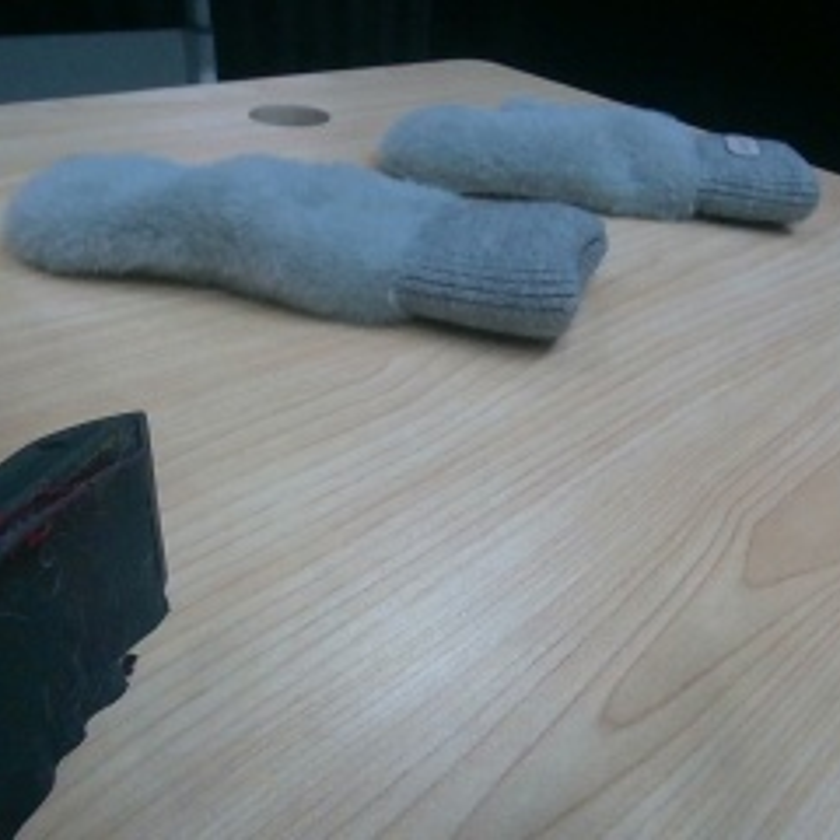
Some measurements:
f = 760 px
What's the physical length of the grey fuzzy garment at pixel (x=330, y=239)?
0.212 m

